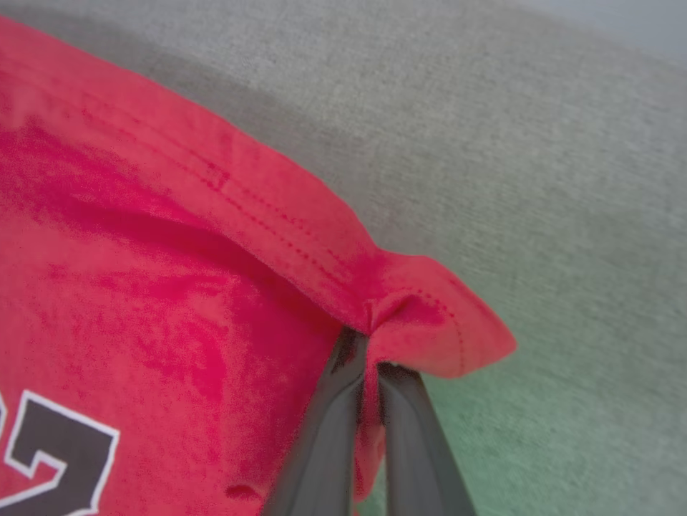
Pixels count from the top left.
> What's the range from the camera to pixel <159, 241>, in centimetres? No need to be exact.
~14 centimeters.
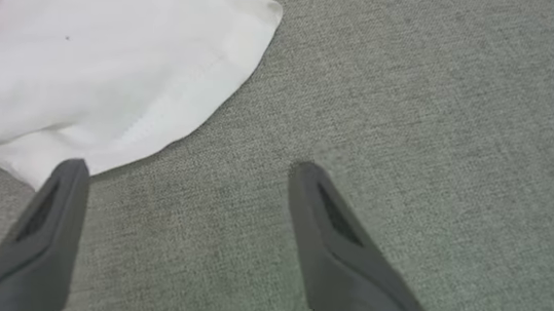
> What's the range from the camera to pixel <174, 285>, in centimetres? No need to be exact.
~16 centimeters.
